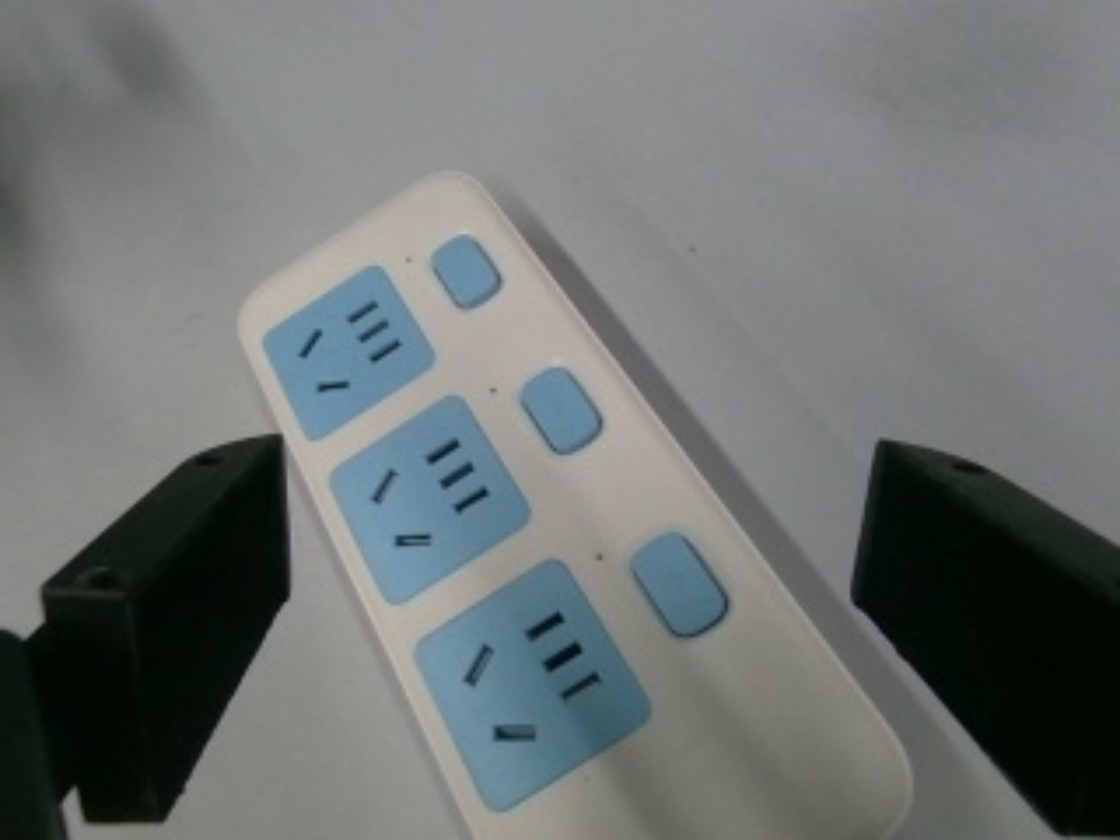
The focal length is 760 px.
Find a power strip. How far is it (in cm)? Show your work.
Position in the image: (638, 701)
Opposite edges: (403, 686), (696, 469)
Size in pixels = sqrt((696 - 403)**2 + (686 - 469)**2) = 365 px
Actual size ~ 7.0 cm
Distance from the camera = focal length * actual size / size in pixels = 760 * 7.0 / 365 = 14.6 cm
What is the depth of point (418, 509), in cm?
15.7
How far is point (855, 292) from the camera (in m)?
0.18
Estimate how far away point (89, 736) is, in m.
0.07
